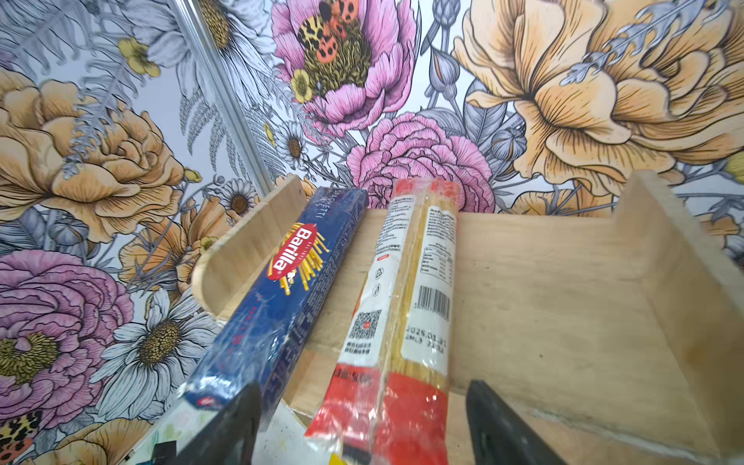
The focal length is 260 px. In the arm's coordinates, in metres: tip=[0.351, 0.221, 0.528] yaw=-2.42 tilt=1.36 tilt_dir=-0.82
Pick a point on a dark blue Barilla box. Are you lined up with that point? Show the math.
Dark blue Barilla box: at (289, 281)
Spot straight below the gripper: (386, 460)
Offset right in the image ≈ -0.074 m
Offset up in the image ≈ 0.119 m
Image right, in the arm's axes = (cos(yaw), sin(yaw)) = (cos(-2.42), sin(-2.42)) = (-0.751, -0.661)
Image up, in the arm's axes = (-sin(yaw), cos(yaw)) = (0.661, -0.751)
Move = offset right × image right + offset up × image up = -0.074 × (-0.751, -0.661) + 0.119 × (0.661, -0.751) = (0.134, -0.040) m
Target = tip + move = (0.351, 0.221) + (0.134, -0.040) = (0.485, 0.181) m
Length of the move = √(0.134² + (-0.040)²) = 0.140 m
Lined up (within 0.02 m)? 0.140 ≥ 0.02, so no
